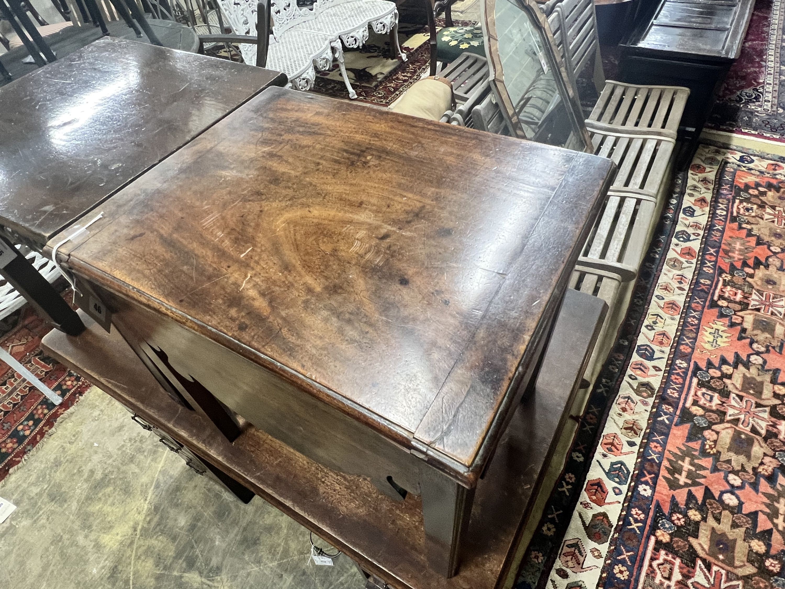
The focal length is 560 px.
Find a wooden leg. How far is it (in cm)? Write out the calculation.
Pixel: (444, 518)
Edges: (440, 473), (447, 577)
Size in the image = sqrt((447 - 440)^2 + (577 - 473)^2) = 104 px
True size: about 12.3 cm
Depth = focal length * true size / size in the image = 560 * 12.3 / 104 = 66.2 cm
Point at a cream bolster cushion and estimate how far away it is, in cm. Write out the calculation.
Pixel: (425, 100)
Edges: (390, 107), (451, 93)
Size in the image = sqrt((451 - 390)^2 + (107 - 93)^2) = 63 px
True size: about 16.4 cm
Depth = focal length * true size / size in the image = 560 * 16.4 / 63 = 145.8 cm
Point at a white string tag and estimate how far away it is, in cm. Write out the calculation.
Pixel: (71, 239)
Edges: (63, 276), (100, 212)
Size in the image = sqrt((100 - 63)^2 + (276 - 212)^2) = 74 px
True size: about 9.6 cm
Depth = focal length * true size / size in the image = 560 * 9.6 / 74 = 72.6 cm
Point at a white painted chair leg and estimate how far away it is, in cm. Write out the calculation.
Pixel: (342, 67)
Edges: (334, 41), (352, 98)
Size in the image = sqrt((352 - 334)^2 + (98 - 41)^2) = 60 px
True size: about 26.5 cm
Depth = focal length * true size / size in the image = 560 * 26.5 / 60 = 247.3 cm
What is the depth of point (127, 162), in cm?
80.6
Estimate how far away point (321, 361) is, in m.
0.585
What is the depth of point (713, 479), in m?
1.256
